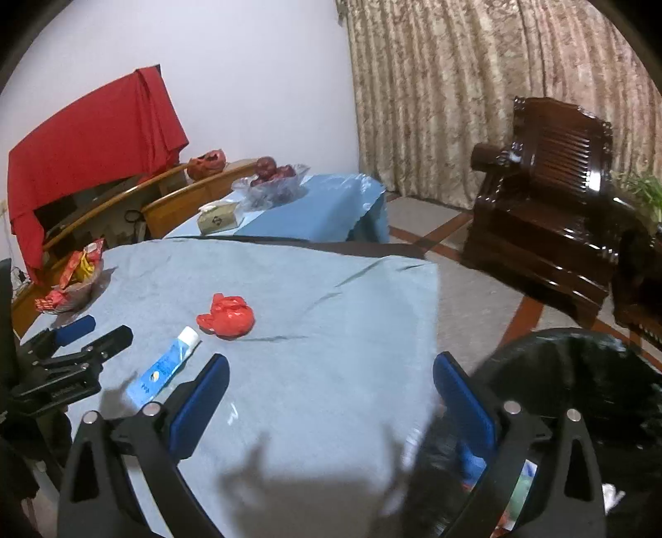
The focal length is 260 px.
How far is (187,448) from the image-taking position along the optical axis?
0.061 metres

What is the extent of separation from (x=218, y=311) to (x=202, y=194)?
1.199m

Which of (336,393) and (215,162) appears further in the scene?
(215,162)

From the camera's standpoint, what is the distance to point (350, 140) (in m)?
2.267

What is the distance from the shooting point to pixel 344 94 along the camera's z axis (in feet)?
6.470

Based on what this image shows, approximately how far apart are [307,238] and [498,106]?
1.779m

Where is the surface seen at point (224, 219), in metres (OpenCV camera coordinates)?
(-0.286, -0.168, 0.625)

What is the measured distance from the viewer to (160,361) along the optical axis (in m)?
0.275

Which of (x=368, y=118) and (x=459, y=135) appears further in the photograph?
(x=368, y=118)

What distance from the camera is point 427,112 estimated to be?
1640 mm

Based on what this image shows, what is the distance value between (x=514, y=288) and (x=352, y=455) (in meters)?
1.225

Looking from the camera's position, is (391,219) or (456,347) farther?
(391,219)

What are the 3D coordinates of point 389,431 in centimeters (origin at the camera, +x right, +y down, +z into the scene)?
(4.8, 12.4, 18.2)

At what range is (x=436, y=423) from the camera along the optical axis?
171mm

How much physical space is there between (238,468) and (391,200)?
2238 mm

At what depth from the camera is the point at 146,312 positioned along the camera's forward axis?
384 mm

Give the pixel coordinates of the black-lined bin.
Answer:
(579, 373)

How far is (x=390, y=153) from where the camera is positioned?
2122 millimetres
